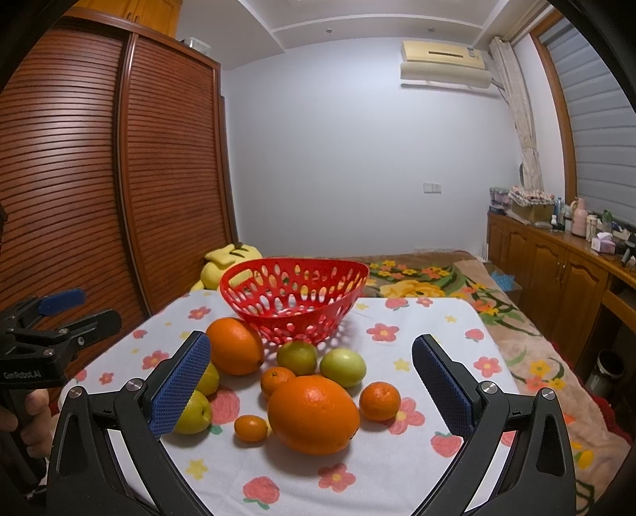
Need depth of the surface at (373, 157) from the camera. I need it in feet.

Maybe 6.4 feet.

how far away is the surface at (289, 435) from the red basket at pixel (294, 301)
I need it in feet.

Best guess: 1.1 feet.

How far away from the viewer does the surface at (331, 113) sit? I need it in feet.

Its depth is about 6.2 feet.

